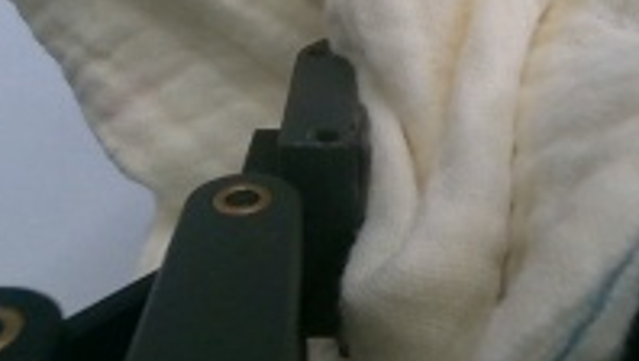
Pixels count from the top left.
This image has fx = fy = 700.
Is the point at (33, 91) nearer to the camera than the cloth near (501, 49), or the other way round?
I'd say the cloth near (501, 49).
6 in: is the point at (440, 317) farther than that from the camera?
no
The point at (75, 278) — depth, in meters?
Approximately 0.253 m.
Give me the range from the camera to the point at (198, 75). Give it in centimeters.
About 13.3 cm.
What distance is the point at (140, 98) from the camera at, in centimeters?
13.8 cm or so.
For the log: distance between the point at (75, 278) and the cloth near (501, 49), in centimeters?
Somewhere around 20.6 cm.
